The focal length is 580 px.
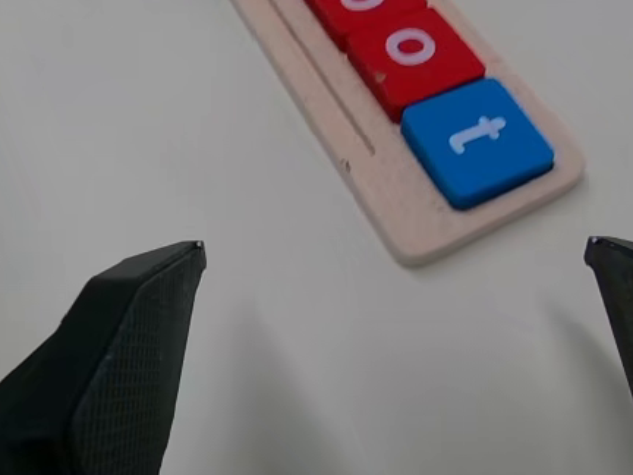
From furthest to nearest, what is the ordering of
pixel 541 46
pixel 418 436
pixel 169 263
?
pixel 541 46, pixel 418 436, pixel 169 263

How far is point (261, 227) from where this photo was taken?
154mm

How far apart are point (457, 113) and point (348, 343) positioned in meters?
0.066

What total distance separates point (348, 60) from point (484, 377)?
0.313 feet

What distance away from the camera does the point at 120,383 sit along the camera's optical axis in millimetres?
70

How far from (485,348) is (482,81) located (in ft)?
0.235

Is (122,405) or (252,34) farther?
(252,34)

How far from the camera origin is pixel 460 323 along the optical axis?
140 mm

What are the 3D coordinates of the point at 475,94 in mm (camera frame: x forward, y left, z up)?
(153, -43, 39)

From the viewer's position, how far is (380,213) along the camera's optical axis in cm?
14.4

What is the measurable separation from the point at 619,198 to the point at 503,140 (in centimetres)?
3.8

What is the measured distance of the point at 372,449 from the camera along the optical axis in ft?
0.427

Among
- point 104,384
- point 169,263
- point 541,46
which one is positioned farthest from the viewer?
point 541,46

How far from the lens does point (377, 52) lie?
0.161m

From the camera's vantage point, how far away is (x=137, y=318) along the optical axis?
7.5 centimetres

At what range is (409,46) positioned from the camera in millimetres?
161

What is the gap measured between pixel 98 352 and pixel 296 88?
11.4 cm

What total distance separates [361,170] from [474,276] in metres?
0.039

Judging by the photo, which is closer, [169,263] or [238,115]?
[169,263]

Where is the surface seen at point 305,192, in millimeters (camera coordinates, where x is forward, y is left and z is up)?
(158, 3, 12)

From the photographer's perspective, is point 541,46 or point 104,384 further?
point 541,46

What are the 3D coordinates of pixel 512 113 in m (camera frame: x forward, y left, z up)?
(0.150, -0.052, 0.033)

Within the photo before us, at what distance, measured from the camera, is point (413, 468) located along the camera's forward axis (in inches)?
5.03
